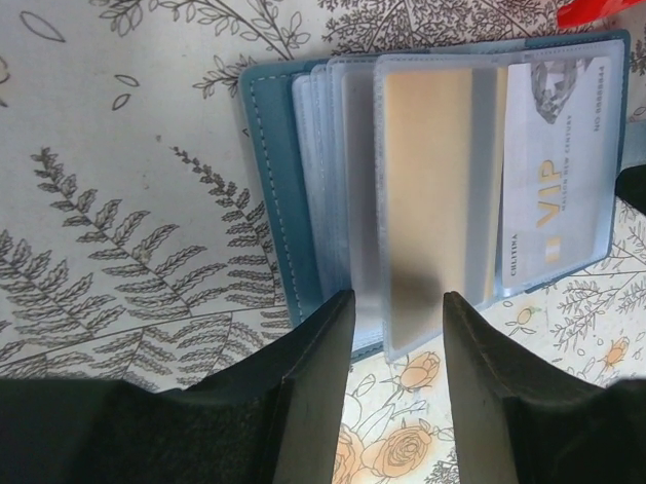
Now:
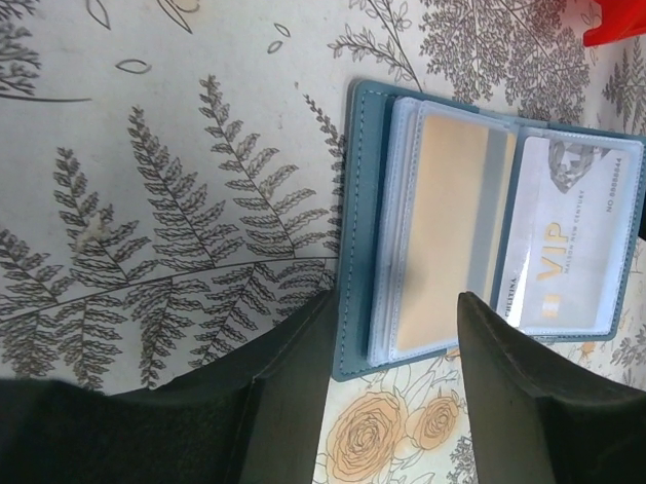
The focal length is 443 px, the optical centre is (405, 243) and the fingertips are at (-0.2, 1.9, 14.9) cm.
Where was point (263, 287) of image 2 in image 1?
[158, 349]
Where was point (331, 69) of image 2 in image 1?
[202, 112]
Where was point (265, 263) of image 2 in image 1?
[156, 326]
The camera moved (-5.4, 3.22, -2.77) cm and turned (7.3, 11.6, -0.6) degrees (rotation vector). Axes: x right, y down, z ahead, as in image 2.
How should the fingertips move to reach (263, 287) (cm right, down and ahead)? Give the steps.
Match in image 1: (158, 349)
Lens distortion: small
With the camera's turn undone = (158, 349) rotated by (-7.3, -11.6, 0.6) degrees = (6, 430)
Shift in x = 6 − 263 = -257 px
Pixels from centre = 6 − 405 = -399 px
Depth = (focal length × move right − pixels from centre × move ahead) / shift = (443 × (-5.4) − (-399) × (-2.77)) / (-257) = (-2392.2 − 1105.23) / (-257) = -3497.43 / (-257) = 13.6 cm
Right of the camera = (x − centre x) × depth / focal length = (263 − 405) × 13.6 / 443 = -4.4 cm
Down from the camera = (y − centre y) × depth / focal length = (287 − 243) × 13.6 / 443 = 1.4 cm
Offset = (right, down, depth) − fingertips = (-4.4, 1.4, 13.6) − (-0.2, 1.9, 14.9) = (-4.2, -0.5, -1.3) cm
Between the fingers? maybe
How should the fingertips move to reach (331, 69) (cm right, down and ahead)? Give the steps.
Match in image 1: (202, 112)
Lens distortion: small
With the camera's turn undone = (202, 112) rotated by (-7.3, -11.6, 0.6) degrees = (91, 157)
Shift in x = 91 − 331 = -240 px
Pixels from centre = 91 − 405 = -314 px
Depth = (focal length × move right − pixels from centre × move ahead) / shift = (443 × (-5.4) − (-314) × (-2.77)) / (-240) = (-2392.2 − 869.78) / (-240) = -3261.98 / (-240) = 13.6 cm
Right of the camera = (x − centre x) × depth / focal length = (331 − 405) × 13.6 / 443 = -2.3 cm
Down from the camera = (y − centre y) × depth / focal length = (69 − 243) × 13.6 / 443 = -5.3 cm
Offset = (right, down, depth) − fingertips = (-2.3, -5.3, 13.6) − (-0.2, 1.9, 14.9) = (-2.1, -7.2, -1.3) cm
Between the fingers? no
